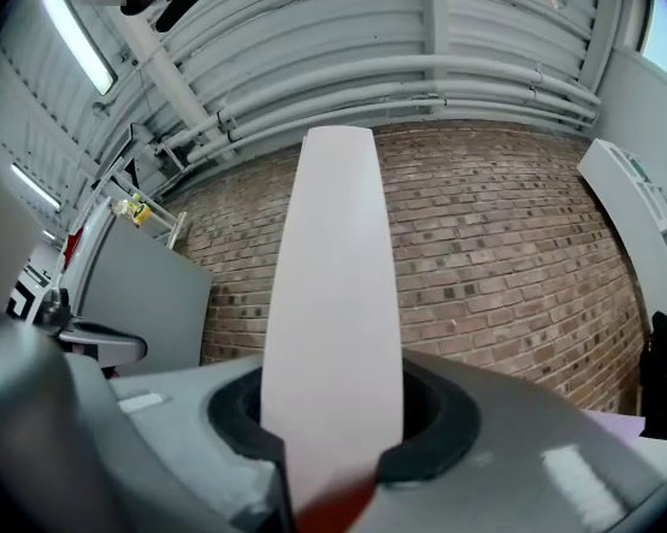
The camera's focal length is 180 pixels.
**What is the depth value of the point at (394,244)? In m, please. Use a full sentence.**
From where the picture was taken, the point at (394,244) is about 0.710 m away.

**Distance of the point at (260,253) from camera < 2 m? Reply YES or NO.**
YES

